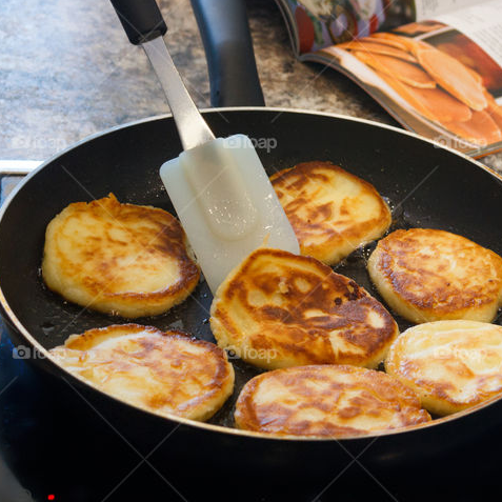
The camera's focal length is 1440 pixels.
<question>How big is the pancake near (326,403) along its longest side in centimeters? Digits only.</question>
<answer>8</answer>
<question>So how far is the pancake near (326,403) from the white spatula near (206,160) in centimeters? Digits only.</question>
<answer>14</answer>
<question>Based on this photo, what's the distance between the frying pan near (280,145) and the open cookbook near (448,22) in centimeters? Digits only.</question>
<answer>19</answer>
